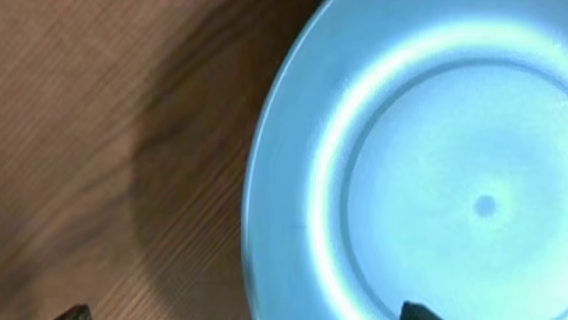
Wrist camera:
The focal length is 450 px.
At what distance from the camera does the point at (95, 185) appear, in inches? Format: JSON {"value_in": 6.6}
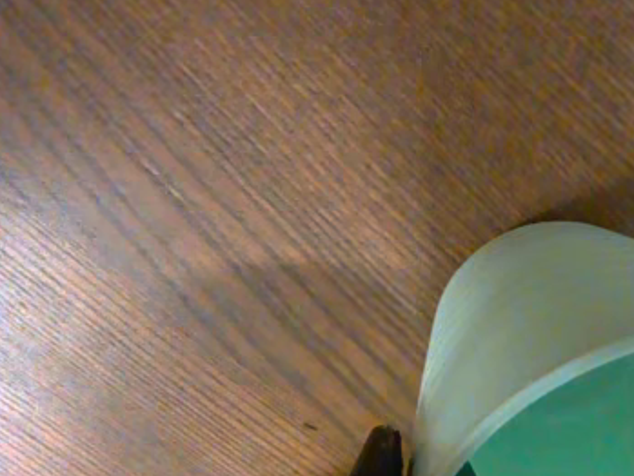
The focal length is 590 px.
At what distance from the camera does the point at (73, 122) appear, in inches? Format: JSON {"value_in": 6.2}
